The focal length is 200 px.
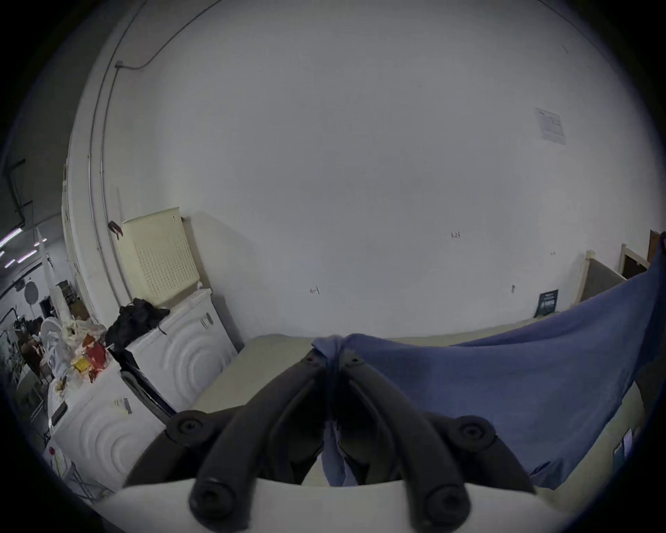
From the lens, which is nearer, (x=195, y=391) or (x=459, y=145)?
(x=459, y=145)

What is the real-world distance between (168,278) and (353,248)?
94.6 centimetres

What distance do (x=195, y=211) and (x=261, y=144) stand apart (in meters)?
0.556

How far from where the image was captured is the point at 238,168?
2.568 feet

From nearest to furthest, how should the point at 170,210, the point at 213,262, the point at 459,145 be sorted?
the point at 459,145 → the point at 170,210 → the point at 213,262

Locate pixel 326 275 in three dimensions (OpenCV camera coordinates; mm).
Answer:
(-33, 37, 883)

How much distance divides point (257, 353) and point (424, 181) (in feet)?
3.623

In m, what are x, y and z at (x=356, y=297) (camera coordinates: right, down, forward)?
(0.106, 0.139, 0.889)

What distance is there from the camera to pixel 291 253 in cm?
88.3

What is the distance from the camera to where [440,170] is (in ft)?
2.021

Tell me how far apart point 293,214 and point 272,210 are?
102 millimetres

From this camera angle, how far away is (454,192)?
0.633m

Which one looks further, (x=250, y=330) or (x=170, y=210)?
(x=250, y=330)

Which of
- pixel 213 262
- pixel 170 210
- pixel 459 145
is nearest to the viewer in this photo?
pixel 459 145

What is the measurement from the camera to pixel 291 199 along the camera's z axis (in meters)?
0.789

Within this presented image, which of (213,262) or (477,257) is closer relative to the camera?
(477,257)

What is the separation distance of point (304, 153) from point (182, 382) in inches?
46.46

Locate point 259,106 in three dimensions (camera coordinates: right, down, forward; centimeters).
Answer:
(-33.1, -71.9, 64.4)

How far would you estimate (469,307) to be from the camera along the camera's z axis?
77.5 cm

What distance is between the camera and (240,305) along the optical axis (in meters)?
1.089

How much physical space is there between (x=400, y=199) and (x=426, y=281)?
0.365 metres

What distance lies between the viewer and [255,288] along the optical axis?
3.320 ft

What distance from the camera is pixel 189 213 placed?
937 mm
